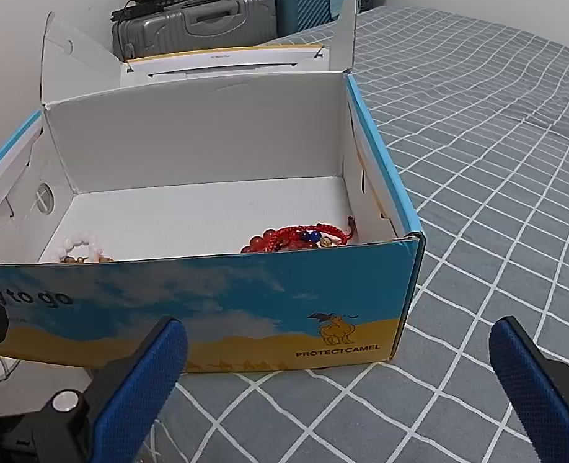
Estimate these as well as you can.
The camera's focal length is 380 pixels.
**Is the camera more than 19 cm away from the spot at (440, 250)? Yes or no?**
Yes.

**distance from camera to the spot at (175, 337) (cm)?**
10.7 cm.

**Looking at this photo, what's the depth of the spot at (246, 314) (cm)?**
20.2 cm or so.

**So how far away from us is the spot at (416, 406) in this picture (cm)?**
The spot at (416, 406) sits about 21.1 cm away.

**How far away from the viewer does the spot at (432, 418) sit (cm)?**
I'd say 20.2 cm.

